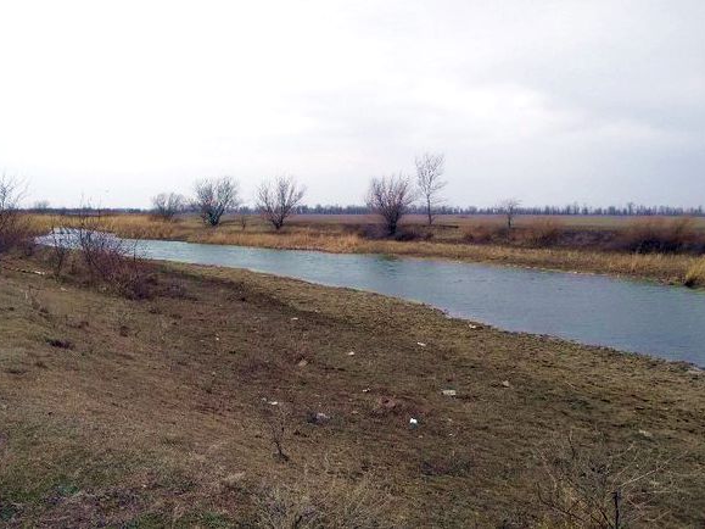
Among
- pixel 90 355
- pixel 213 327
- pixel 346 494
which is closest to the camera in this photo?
pixel 346 494

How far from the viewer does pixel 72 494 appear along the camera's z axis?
3.80 metres

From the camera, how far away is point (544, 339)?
1305 cm

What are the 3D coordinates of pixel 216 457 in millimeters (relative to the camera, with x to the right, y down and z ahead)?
(-1074, 1519, 4671)

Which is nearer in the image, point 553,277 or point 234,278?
point 234,278

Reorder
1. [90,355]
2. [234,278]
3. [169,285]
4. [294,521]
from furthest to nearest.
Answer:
[234,278]
[169,285]
[90,355]
[294,521]

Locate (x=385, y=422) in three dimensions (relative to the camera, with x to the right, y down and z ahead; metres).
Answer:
(0.37, 1.79, 6.78)

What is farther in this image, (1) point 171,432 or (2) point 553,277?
(2) point 553,277

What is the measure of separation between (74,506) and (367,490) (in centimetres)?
206

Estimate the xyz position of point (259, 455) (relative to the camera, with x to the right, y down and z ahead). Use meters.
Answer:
(-0.78, 1.61, 5.01)

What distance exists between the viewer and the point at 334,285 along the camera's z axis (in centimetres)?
2213

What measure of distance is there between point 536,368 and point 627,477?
449cm

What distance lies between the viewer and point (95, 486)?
155 inches

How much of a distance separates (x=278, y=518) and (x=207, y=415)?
294 centimetres

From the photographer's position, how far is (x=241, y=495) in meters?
4.05

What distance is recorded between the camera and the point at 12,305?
9.79 metres

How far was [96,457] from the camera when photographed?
14.1 ft

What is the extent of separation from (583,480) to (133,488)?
3172 millimetres

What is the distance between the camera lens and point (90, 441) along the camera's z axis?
4.57 m

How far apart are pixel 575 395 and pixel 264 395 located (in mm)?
4383

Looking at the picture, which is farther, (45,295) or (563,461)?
(45,295)

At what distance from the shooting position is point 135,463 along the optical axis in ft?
14.0

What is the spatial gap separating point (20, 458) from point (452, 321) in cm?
1155
